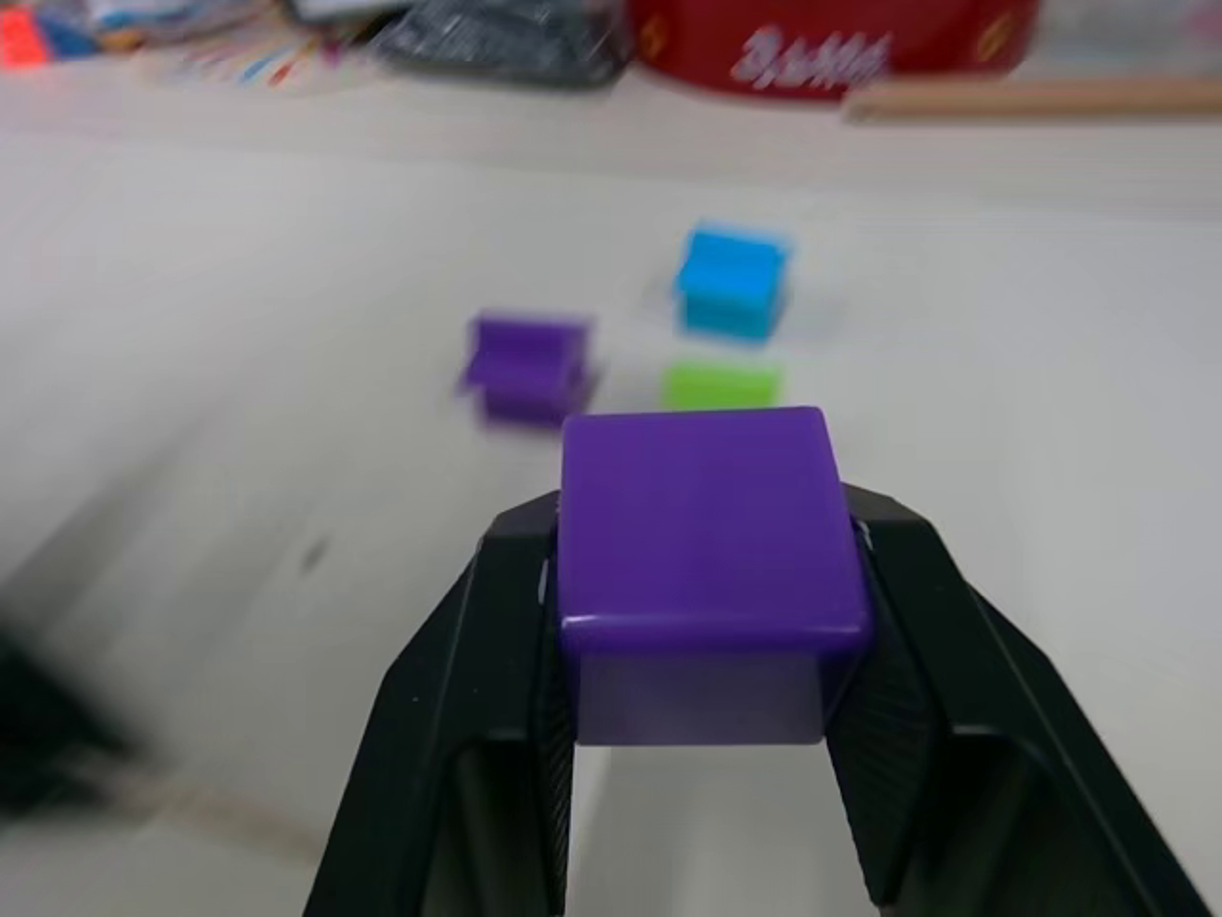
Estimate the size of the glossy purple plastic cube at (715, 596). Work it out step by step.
Actual span ≈ 3.6 cm
Endpoints: (715, 413), (715, 744)
Apparent span = 744 − 413 = 331 px
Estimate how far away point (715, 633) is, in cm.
6.8
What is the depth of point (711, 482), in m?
0.08
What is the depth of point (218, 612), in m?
0.18
